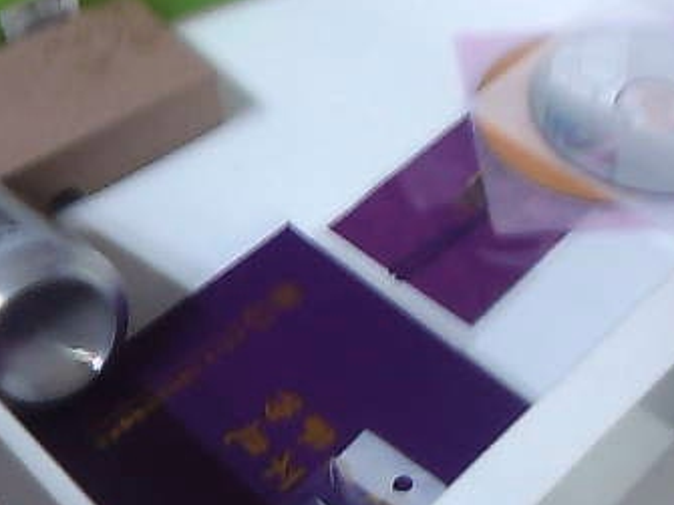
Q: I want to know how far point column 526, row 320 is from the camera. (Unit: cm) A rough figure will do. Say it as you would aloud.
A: thirty-nine centimetres
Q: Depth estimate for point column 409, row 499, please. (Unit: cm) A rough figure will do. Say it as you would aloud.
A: thirty-one centimetres
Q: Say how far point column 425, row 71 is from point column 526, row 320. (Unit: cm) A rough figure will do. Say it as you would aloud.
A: seventeen centimetres
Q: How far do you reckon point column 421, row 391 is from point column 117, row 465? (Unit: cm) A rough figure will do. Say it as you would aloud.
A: eleven centimetres
